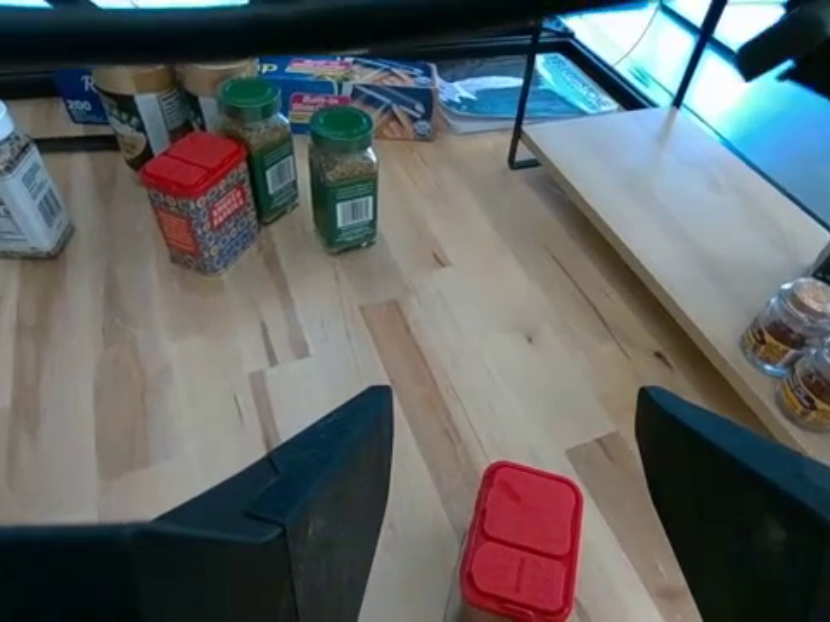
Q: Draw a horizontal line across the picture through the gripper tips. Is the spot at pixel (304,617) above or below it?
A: below
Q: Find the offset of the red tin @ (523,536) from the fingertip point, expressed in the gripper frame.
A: right 1.4 cm, down 11.9 cm, forward 9.7 cm
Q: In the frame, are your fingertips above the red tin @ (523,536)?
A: yes
